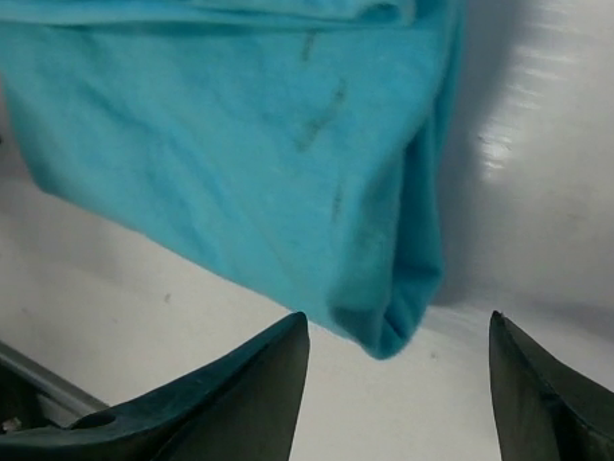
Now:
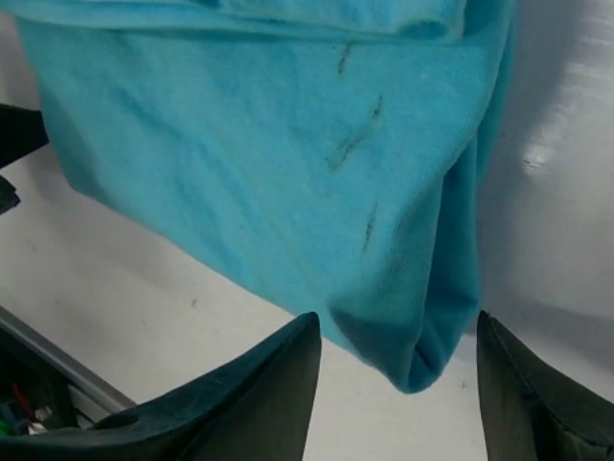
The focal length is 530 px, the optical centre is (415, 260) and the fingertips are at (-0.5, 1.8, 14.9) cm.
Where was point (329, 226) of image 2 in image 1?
[299, 203]
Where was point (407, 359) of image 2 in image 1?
[377, 326]
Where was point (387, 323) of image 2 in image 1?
[357, 292]
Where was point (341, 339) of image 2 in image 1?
[314, 313]
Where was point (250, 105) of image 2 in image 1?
[219, 95]
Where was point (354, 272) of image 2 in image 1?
[323, 243]
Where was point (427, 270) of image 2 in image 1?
[393, 239]
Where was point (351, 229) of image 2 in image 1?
[320, 203]
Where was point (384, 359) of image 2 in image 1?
[355, 327]
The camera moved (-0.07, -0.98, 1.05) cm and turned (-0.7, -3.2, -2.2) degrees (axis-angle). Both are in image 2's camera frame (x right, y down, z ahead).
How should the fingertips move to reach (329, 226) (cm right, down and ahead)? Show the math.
In image 1: (299, 203)
Lens distortion: small
Without the rotation = (299, 203) rotated by (0.7, 3.2, 2.2) degrees = (332, 193)
Parallax in y = 193 − 226 = -33 px
Pixels from centre = 193 − 260 = -67 px
Depth = (focal length × move down − pixels from centre × move ahead) ÷ parallax = (530 × (-0.98) − (-67) × 1.05) ÷ (-33) = (-519.4 − (-70.35)) ÷ (-33) = -449.05 ÷ (-33) = 13.6 cm
Right of the camera = (x − centre x) × depth ÷ focal length = (329 − 415) × 13.6 ÷ 530 = -2.2 cm
Down from the camera = (y − centre y) × depth ÷ focal length = (226 − 260) × 13.6 ÷ 530 = -0.9 cm
From the fingertips = (right, down, depth) − fingertips = (-2.2, -0.9, 13.6) − (-0.5, 1.8, 14.9) = (-1.7, -2.7, -1.3) cm
Would the fingertips close on that exact spot? no
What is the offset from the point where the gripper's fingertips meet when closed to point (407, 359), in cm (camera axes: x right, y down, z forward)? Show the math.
In image 1: (377, 326)
Lens distortion: small
Without the rotation = (377, 326) rotated by (0.7, 3.2, 2.2) degrees = (404, 318)
Parallax in y = 318 − 359 = -41 px
Pixels from centre = 318 − 260 = 58 px
Depth = (focal length × move down − pixels from centre × move ahead) ÷ parallax = (530 × (-0.98) − 58 × 1.05) ÷ (-41) = (-519.4 − 60.9) ÷ (-41) = -580.3 ÷ (-41) = 14.2 cm
Right of the camera = (x − centre x) × depth ÷ focal length = (407 − 415) × 14.2 ÷ 530 = -0.2 cm
Down from the camera = (y − centre y) × depth ÷ focal length = (359 − 260) × 14.2 ÷ 530 = 2.7 cm
From the fingertips = (right, down, depth) − fingertips = (-0.2, 2.7, 14.2) − (-0.5, 1.8, 14.9) = (0.3, 0.9, -0.7) cm
Would the fingertips close on that exact spot? yes
